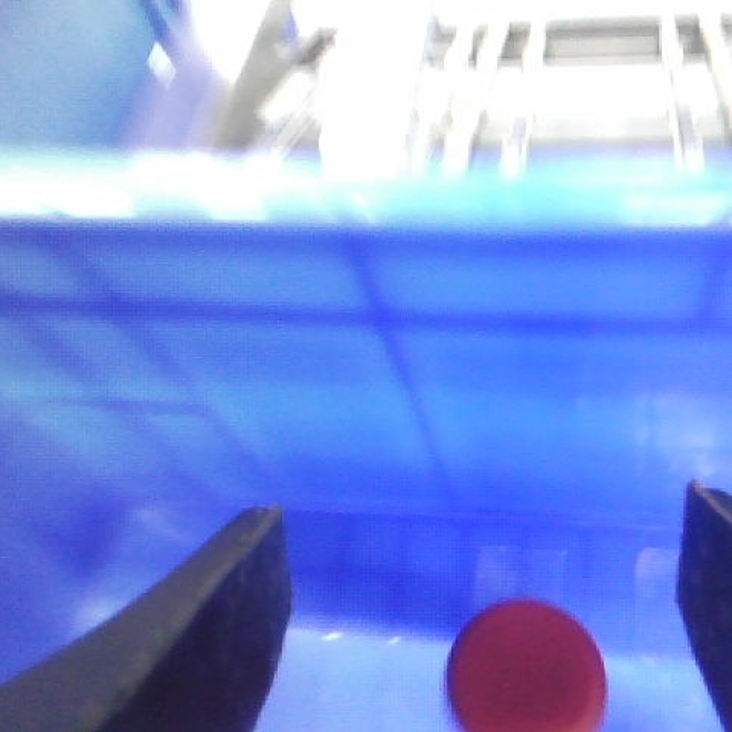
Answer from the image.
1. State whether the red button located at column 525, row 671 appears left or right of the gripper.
right
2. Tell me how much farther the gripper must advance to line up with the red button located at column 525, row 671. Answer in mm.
49
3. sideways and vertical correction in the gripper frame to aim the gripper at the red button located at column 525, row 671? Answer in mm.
right by 11, then down by 69
